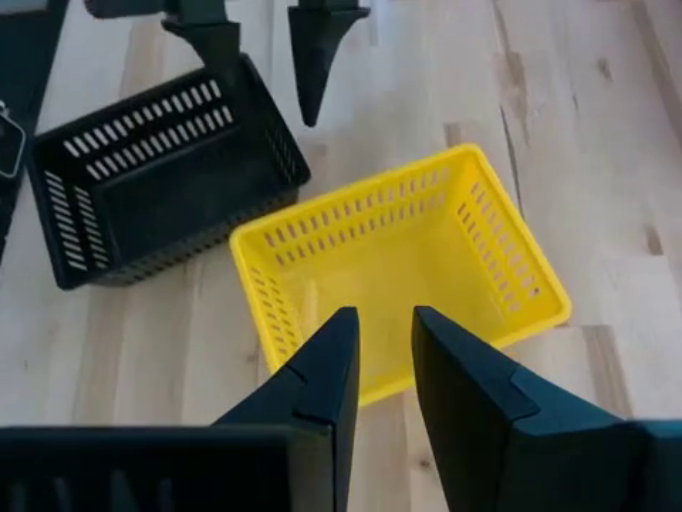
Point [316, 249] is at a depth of 30 centimeters.
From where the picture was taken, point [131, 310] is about 31 centimeters away.
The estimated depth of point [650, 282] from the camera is 29 centimeters.
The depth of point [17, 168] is 35 centimeters.
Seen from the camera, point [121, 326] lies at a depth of 31 centimeters.
